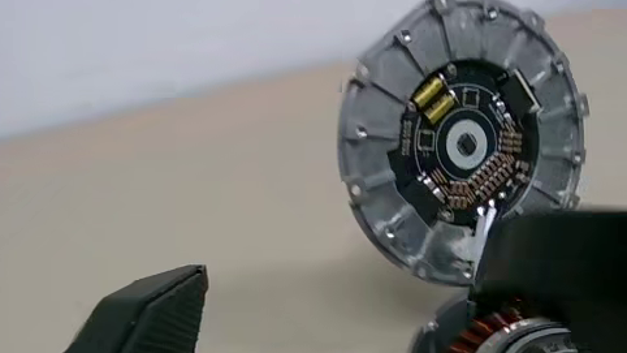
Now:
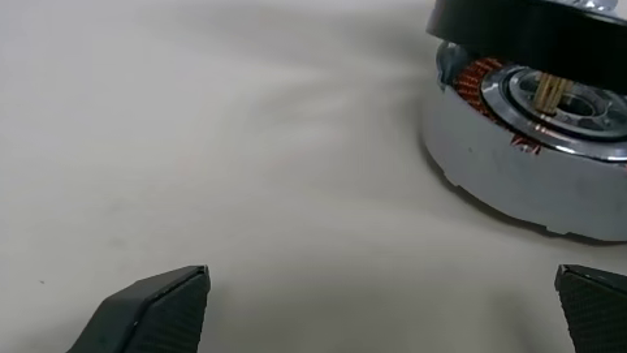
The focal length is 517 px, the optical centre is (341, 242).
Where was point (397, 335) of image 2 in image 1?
out of view
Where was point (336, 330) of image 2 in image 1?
out of view
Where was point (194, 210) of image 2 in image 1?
out of view
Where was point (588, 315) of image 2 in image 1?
on the gripper
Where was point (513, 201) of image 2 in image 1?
out of view
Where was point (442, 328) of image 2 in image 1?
out of view
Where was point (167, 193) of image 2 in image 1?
out of view
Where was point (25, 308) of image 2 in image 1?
out of view
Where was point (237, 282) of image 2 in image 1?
out of view
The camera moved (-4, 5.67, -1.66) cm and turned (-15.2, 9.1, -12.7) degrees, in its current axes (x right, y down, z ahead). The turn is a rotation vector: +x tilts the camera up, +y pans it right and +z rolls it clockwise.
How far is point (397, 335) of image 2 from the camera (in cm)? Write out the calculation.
Match in image 1: out of view, so can't triangulate
Depth by eye ≈ 12.0 cm
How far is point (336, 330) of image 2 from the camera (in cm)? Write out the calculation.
Match in image 1: out of view, so can't triangulate
Depth by eye ≈ 11.9 cm
